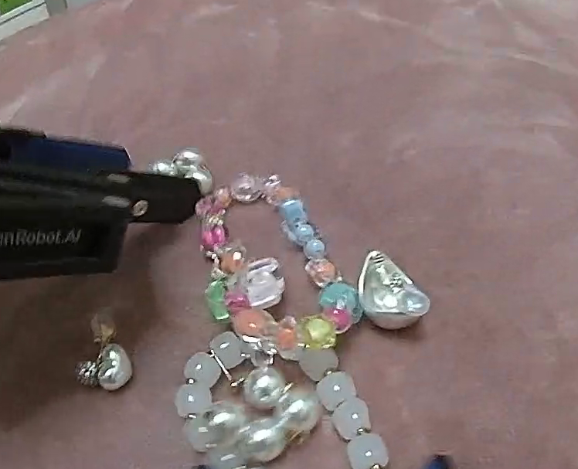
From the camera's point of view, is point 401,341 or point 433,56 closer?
point 401,341

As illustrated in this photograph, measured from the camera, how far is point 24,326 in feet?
0.496

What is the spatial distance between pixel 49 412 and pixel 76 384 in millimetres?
12

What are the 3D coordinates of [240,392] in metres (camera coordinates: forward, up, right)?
(0.119, -0.041, -0.013)

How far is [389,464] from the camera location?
0.313 ft

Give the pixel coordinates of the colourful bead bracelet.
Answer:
(275,283)

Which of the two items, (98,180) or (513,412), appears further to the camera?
(98,180)

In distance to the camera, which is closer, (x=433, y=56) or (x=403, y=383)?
(x=403, y=383)

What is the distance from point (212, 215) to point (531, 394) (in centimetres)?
12.1

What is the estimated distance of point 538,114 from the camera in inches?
7.77

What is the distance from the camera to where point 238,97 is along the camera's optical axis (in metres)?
0.239

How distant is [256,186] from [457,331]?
9.4cm

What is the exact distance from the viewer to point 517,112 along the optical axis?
7.84 inches

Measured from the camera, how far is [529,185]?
159 millimetres

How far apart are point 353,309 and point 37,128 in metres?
0.248

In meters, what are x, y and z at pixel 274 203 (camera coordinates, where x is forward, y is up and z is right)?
(0.172, 0.011, -0.005)

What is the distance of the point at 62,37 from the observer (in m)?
0.404

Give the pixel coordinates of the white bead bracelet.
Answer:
[352,446]

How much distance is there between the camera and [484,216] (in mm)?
151
